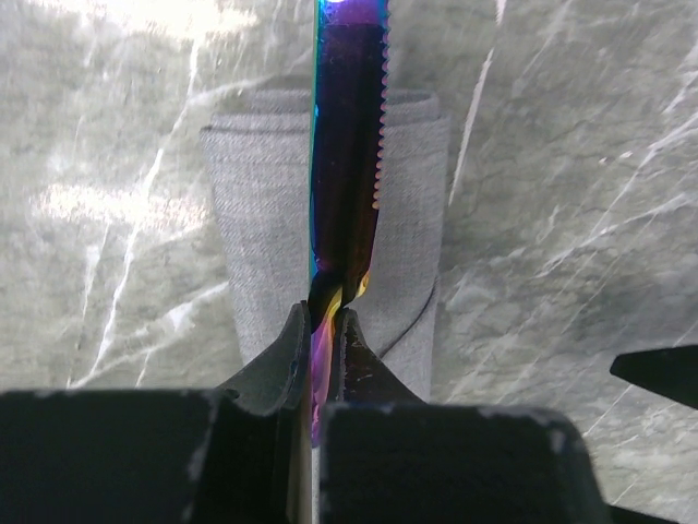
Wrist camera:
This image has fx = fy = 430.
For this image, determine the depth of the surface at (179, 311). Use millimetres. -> 191 millimetres
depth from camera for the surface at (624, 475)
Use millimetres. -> 298 millimetres
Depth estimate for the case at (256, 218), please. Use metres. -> 0.153 metres
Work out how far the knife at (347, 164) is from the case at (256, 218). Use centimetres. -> 5.0 centimetres
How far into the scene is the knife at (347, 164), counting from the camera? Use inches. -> 4.6 inches
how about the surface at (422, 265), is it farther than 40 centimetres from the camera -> no
